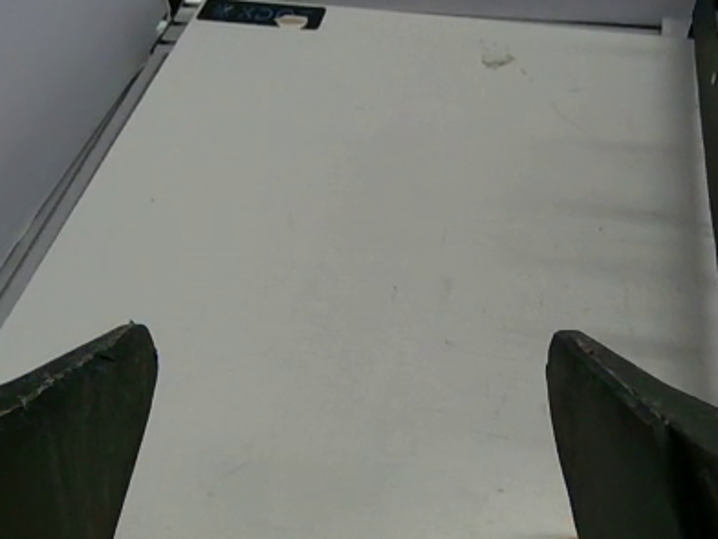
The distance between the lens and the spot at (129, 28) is 635 millimeters.
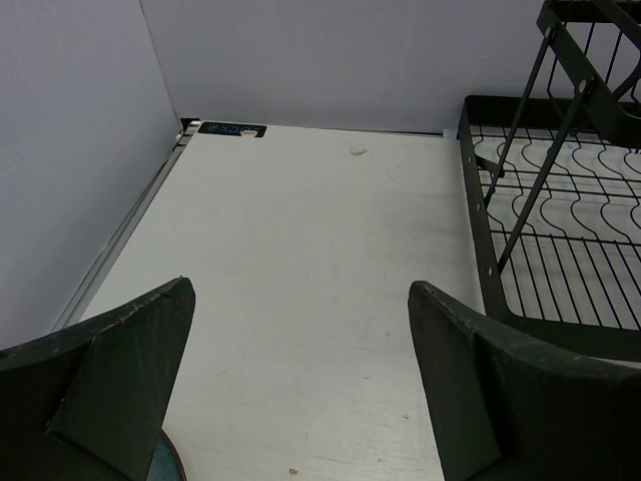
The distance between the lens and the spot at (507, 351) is 78 millimeters.
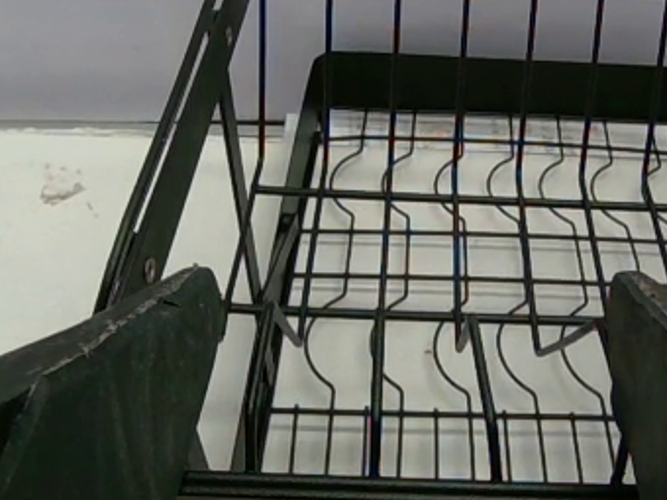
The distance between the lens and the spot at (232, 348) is 442 millimeters.
